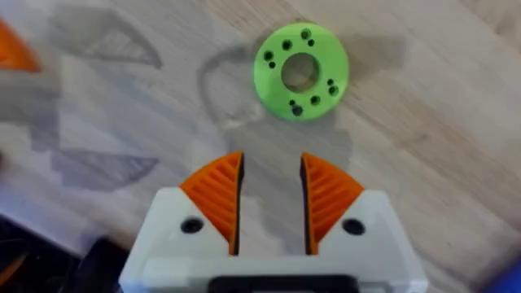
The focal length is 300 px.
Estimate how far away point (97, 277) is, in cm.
30.2
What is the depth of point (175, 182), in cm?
32.4
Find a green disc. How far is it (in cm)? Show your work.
Pixel: (301, 37)
Edge pixels: (301, 23), (301, 120)
Span in pixels = 120 - 23 = 97 px
Real span: about 8.7 cm
Distance from the camera = focal length * real span / span in pixels = 300 * 8.7 / 97 = 26.9 cm
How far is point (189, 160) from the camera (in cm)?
31.8
